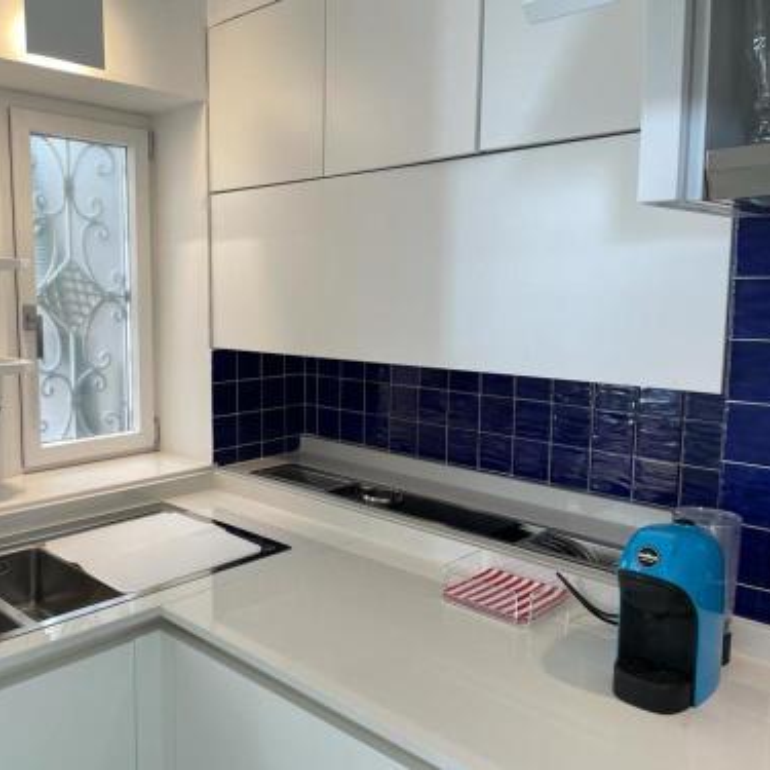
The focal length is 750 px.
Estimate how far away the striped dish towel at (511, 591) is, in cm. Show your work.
Opposite edges: (451, 583), (554, 607)
Physical size ≈ 20.9 cm
Size in the image = √((554 - 451)² + (607 - 583)²) = 106 px
Depth = focal length × physical size / size in the image = 750 × 20.9 / 106 = 147.9 cm
